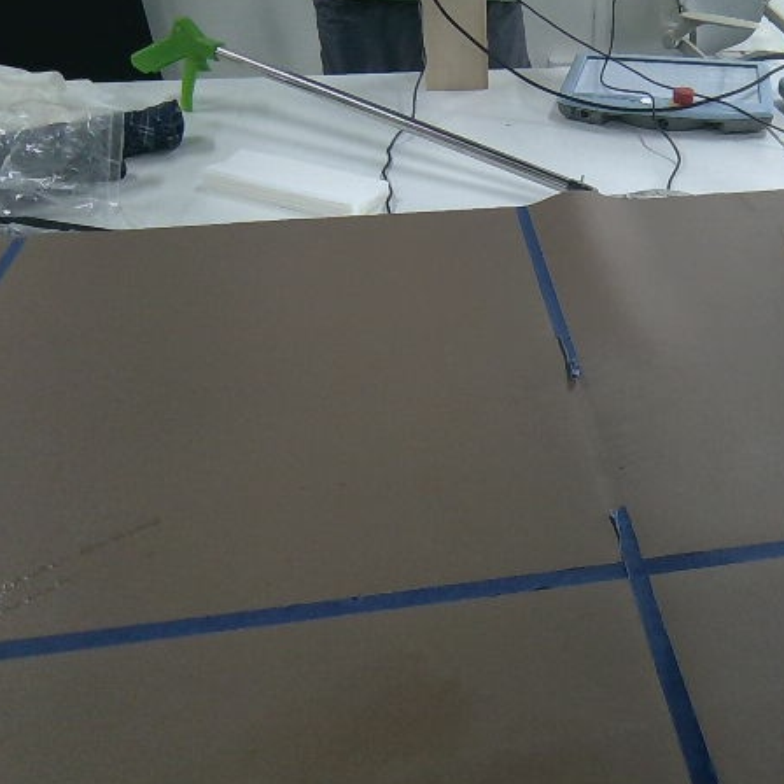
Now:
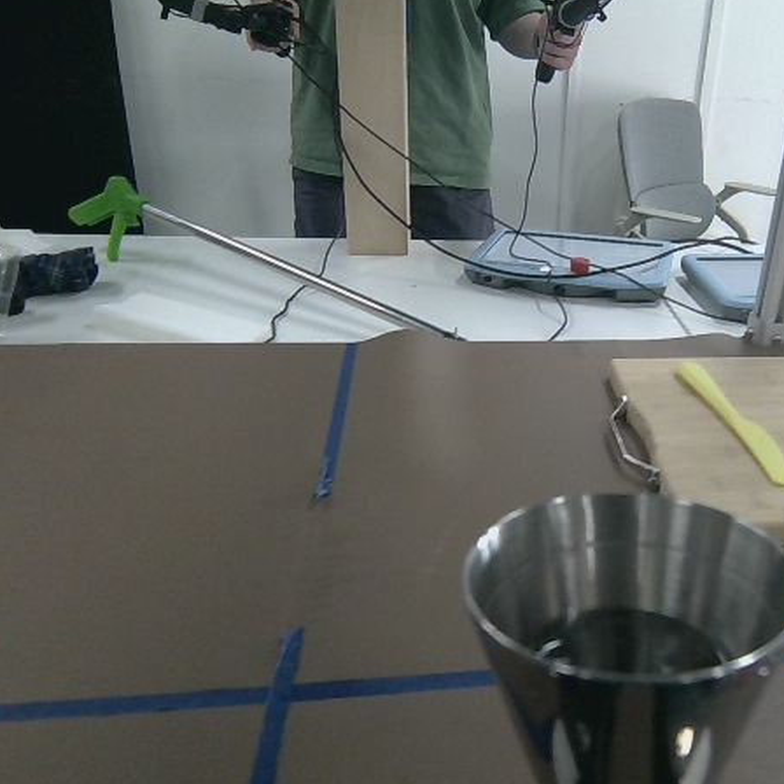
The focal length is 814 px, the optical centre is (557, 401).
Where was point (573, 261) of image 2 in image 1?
[675, 91]
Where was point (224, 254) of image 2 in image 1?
[306, 98]
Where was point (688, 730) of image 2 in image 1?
out of view
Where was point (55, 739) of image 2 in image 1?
[461, 622]
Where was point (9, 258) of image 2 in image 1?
[112, 121]
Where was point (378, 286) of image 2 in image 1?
[473, 126]
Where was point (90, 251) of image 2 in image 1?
[176, 105]
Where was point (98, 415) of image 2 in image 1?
[318, 300]
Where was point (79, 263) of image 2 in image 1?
[169, 120]
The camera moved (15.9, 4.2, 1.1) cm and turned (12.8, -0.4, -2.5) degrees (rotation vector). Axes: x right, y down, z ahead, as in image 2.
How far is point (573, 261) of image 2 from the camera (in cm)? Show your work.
Match in image 1: (675, 91)
Lens distortion: small
With the camera's turn undone = (675, 91) rotated by (-12.8, 0.4, 2.5) degrees = (683, 291)
Shift in x = 683 - 573 = 110 px
Pixels from centre = 683 - 557 = 126 px
Depth = (focal length × move right - pixels from centre × move ahead) / shift = (814 × 15.9 - 126 × 1.1) / 110 = (12942.6 - 138.6) / 110 = 12804 / 110 = 116.4 cm
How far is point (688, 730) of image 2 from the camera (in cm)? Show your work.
Match in image 1: out of view, so can't triangulate
Estimated depth ≈ 17.2 cm
